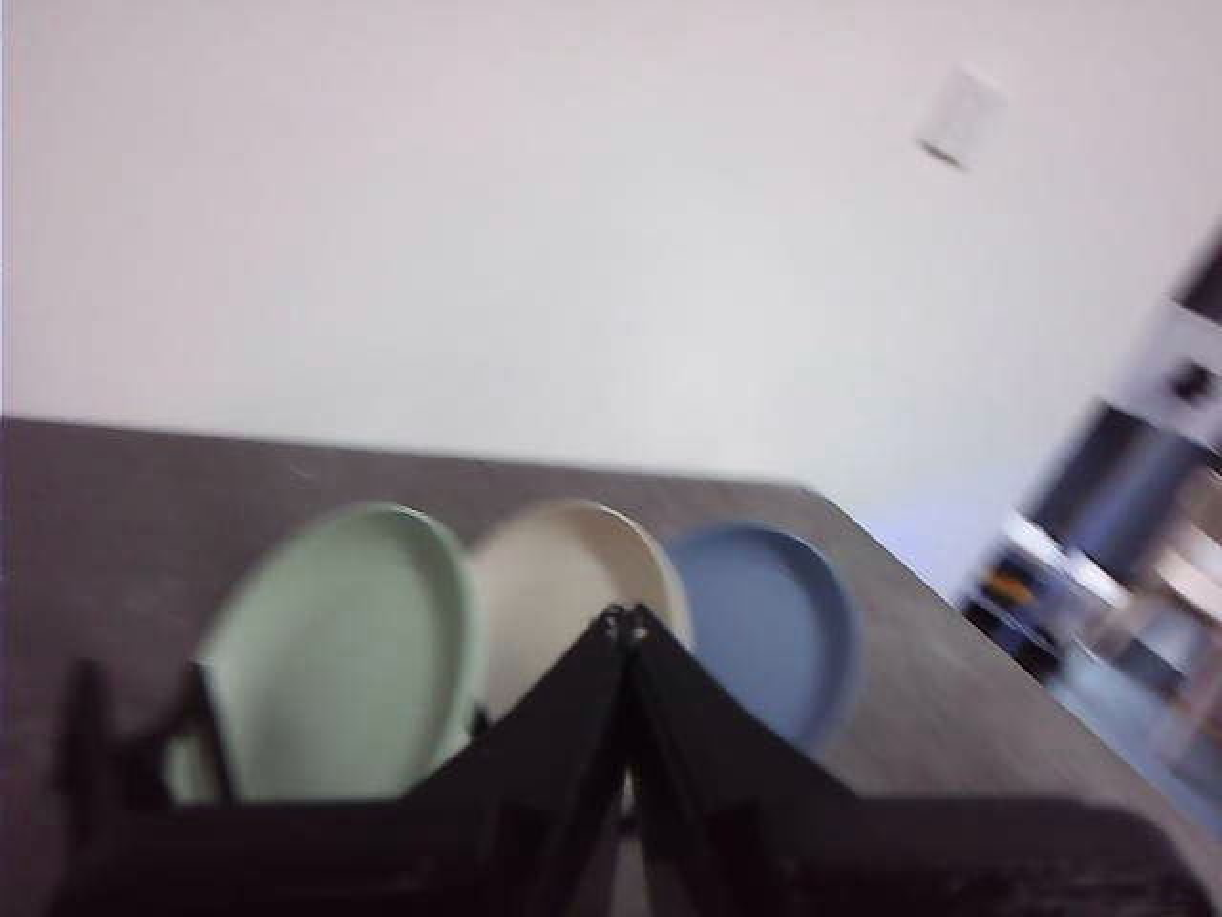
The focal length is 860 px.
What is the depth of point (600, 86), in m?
0.748
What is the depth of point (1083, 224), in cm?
116.3
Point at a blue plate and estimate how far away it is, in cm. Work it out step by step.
Pixel: (764, 619)
Endpoints: (686, 534), (848, 696)
Size in the image = sqrt((848 - 686)**2 + (696 - 534)**2) = 229 px
Actual size ~ 16.2 cm
Distance = focal length * actual size / size in the image = 860 * 16.2 / 229 = 60.8 cm
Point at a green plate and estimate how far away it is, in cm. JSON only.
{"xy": [340, 652], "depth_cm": 46.5}
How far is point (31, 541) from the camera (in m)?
0.569
